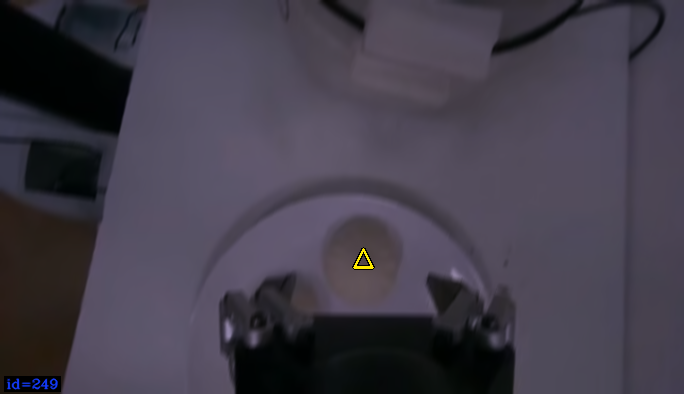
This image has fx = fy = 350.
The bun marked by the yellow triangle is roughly 83 mm across.
